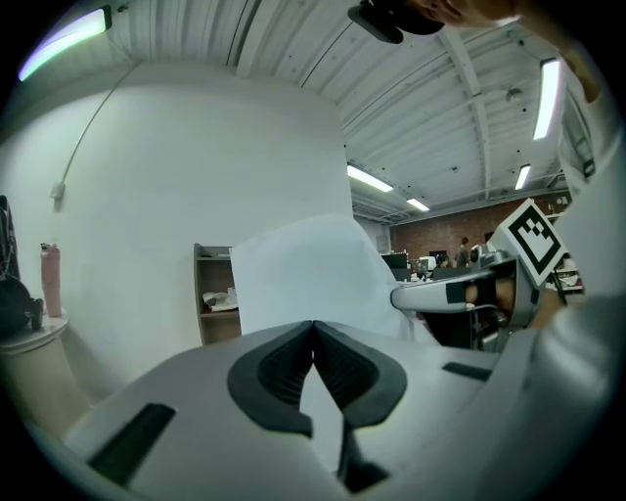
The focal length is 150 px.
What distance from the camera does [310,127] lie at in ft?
3.20

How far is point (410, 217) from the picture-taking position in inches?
171.54

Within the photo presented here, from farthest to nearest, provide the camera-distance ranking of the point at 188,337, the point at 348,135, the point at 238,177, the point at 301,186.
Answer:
the point at 348,135 > the point at 301,186 > the point at 238,177 > the point at 188,337

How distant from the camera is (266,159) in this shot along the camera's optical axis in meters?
0.77

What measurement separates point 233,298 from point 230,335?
0.803ft

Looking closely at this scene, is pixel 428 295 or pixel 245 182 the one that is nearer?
pixel 428 295

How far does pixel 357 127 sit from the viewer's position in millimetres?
1536

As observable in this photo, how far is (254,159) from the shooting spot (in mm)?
734

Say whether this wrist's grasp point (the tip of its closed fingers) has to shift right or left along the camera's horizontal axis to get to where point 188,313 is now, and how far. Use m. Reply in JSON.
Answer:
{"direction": "left", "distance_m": 0.571}

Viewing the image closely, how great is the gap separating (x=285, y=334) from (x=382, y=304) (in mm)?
119

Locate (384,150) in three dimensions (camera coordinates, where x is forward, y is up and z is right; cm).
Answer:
(190.9, 156.9, 111.4)

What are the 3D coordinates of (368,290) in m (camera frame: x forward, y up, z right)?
(0.161, -0.046, 0.063)

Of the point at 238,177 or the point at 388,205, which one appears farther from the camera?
the point at 388,205

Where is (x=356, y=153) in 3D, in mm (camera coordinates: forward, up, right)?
(2030, 1539, 679)

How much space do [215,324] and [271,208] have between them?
2.106 feet

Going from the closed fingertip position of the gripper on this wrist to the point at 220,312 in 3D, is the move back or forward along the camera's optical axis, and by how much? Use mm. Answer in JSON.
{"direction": "forward", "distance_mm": 379}

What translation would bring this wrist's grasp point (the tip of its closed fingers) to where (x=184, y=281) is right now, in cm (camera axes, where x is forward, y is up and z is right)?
(41.6, -8.3, -58.0)

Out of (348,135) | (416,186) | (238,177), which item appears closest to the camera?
(238,177)

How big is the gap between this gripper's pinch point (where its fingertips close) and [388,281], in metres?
0.10

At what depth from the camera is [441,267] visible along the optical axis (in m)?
2.14

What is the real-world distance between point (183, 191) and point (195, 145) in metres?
0.28

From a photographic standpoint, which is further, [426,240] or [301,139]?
[426,240]

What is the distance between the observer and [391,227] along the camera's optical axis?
4.98 meters

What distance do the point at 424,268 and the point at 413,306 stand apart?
9.986ft

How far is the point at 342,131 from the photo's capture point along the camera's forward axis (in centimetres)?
161.5

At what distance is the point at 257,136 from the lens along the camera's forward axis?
2.453 feet

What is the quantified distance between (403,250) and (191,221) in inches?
216.41
